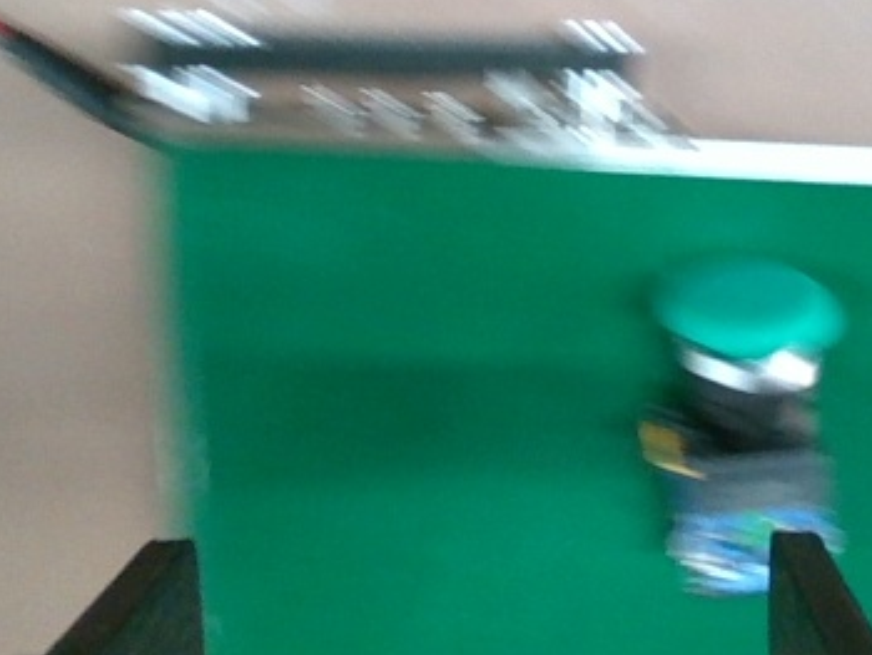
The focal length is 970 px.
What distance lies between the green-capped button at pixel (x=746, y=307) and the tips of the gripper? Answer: 4.0 in
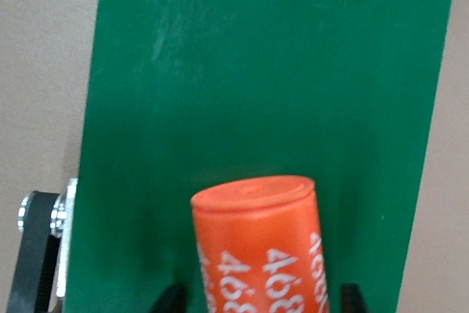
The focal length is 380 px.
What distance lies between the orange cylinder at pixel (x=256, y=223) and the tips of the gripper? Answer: 2.4 in
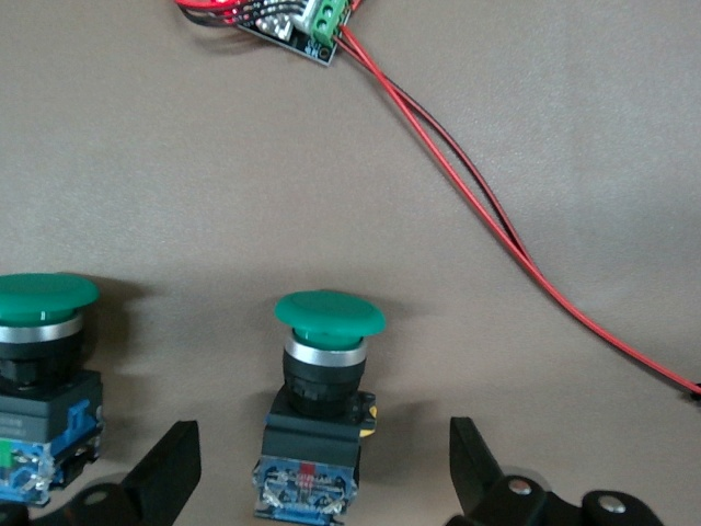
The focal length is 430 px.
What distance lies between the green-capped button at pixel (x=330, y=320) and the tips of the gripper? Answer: 2.0 in
